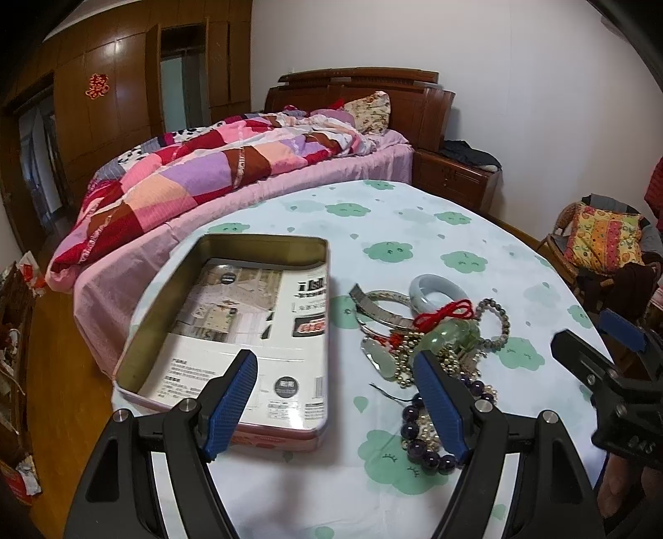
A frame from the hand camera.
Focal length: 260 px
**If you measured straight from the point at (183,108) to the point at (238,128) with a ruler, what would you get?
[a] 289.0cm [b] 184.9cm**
a

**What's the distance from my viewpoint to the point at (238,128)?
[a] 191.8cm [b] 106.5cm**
b

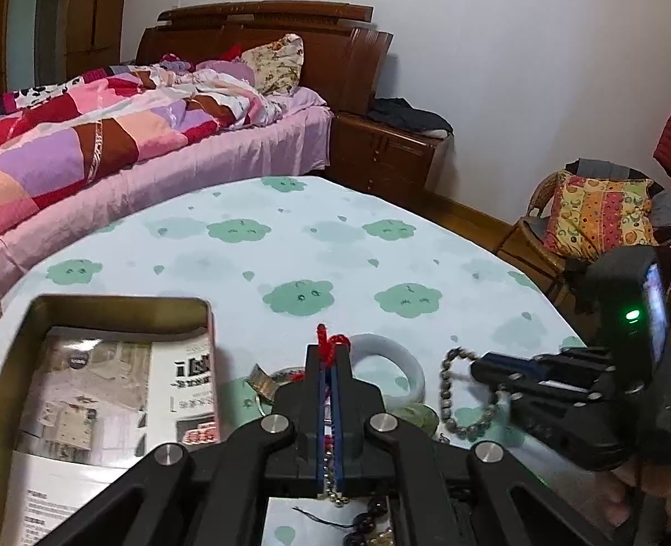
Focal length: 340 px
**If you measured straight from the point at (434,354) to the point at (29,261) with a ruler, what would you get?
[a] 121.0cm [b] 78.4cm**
b

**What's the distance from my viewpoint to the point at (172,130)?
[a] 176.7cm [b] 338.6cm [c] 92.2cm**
c

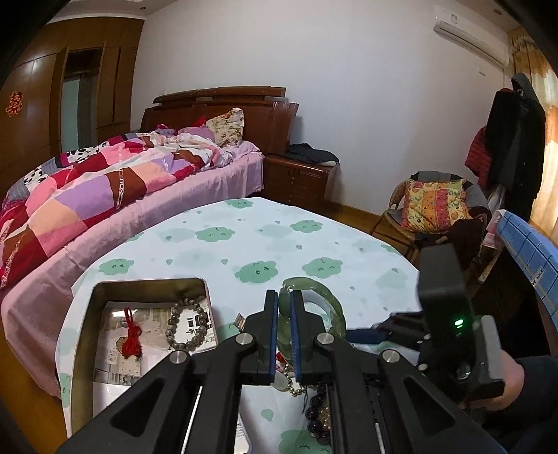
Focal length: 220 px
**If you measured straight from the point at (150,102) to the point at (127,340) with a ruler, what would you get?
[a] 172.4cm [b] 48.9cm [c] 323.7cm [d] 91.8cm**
c

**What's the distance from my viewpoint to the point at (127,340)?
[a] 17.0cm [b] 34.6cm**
a

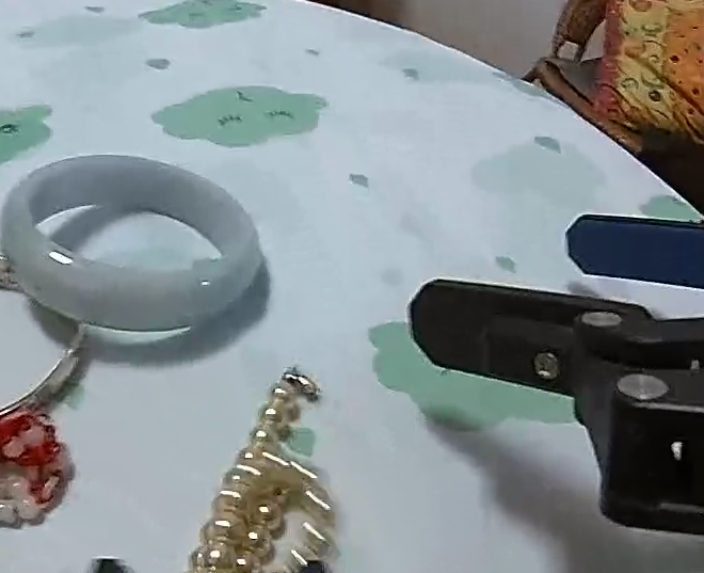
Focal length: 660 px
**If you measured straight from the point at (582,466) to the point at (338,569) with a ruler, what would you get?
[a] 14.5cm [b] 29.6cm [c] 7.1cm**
c

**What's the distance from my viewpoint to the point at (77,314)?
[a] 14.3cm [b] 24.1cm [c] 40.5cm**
a

